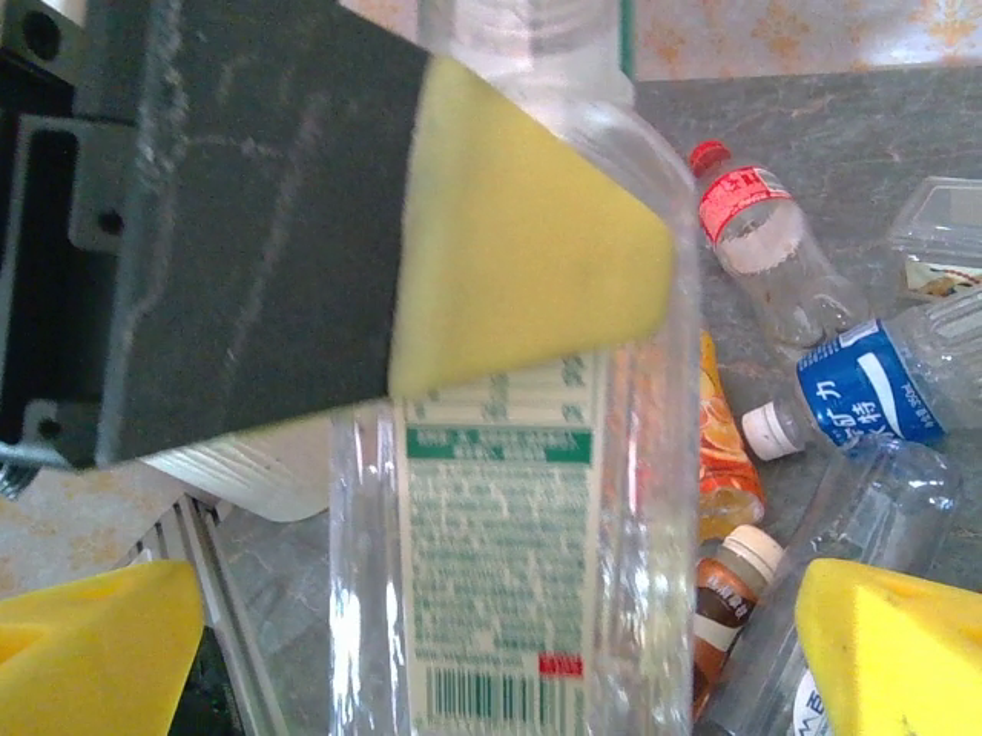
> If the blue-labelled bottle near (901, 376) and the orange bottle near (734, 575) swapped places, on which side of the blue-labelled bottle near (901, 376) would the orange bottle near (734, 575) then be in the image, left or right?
right
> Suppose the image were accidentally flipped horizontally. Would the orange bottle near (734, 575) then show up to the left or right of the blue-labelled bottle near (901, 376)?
right
